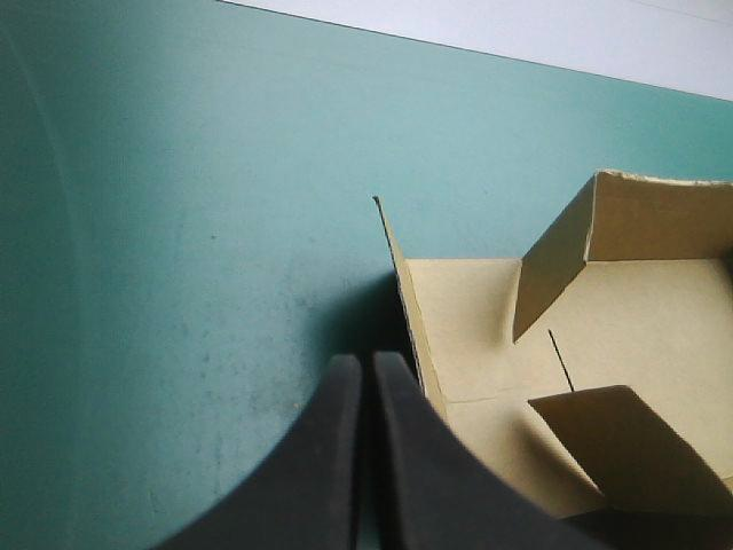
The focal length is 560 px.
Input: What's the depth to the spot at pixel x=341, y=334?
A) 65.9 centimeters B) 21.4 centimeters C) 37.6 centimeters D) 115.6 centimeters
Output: C
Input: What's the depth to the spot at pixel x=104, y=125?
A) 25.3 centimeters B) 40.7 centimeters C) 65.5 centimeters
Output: B
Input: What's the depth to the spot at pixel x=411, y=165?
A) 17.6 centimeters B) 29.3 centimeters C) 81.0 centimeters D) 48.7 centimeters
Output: D
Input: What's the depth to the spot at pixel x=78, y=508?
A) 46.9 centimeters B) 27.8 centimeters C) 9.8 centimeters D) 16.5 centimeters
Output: B
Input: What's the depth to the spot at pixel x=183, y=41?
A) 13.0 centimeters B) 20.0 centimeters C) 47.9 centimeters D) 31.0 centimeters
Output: C
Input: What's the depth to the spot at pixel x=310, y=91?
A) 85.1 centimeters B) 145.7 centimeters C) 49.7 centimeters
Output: C
